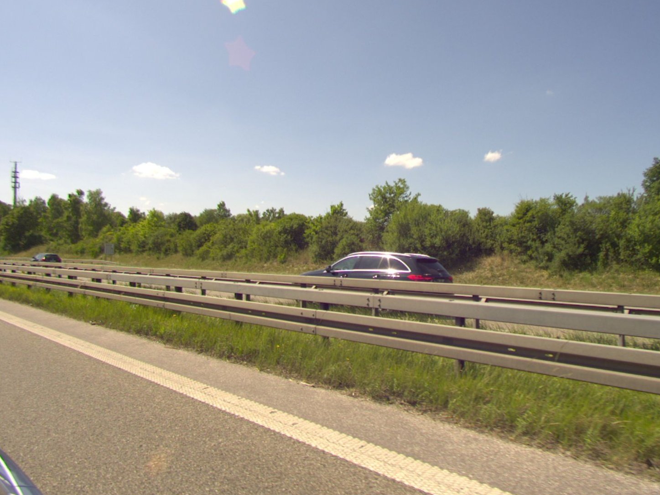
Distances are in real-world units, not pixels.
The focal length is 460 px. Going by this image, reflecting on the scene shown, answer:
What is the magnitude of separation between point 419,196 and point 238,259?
2463cm

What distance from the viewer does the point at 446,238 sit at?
112ft

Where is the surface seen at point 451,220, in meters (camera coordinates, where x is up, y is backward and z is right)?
(2.13, -36.40, 9.95)

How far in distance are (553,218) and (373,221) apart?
53.2 ft

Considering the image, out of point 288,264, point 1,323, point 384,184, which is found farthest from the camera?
point 288,264

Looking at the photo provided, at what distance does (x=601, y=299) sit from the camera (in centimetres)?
556

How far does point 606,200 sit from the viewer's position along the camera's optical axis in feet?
94.0

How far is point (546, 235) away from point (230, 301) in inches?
1013

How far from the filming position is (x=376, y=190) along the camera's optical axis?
140 ft

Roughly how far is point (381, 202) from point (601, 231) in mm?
19393

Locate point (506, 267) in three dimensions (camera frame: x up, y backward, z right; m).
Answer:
(-1.38, -31.72, 12.62)

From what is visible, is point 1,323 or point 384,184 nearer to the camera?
point 1,323

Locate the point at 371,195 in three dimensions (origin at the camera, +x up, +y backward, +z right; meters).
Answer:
(4.67, -42.06, 3.85)

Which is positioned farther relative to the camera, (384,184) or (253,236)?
(253,236)

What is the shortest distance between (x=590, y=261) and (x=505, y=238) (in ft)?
22.1

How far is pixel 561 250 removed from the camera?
2933 cm

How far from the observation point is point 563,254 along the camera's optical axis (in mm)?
28460

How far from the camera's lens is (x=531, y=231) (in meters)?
31.5

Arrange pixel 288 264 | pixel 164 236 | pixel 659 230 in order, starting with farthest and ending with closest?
pixel 164 236 > pixel 288 264 > pixel 659 230

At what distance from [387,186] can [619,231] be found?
67.7 ft

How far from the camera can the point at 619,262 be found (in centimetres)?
2680

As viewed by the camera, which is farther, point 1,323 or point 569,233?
point 569,233

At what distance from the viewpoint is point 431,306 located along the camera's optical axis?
7794 millimetres
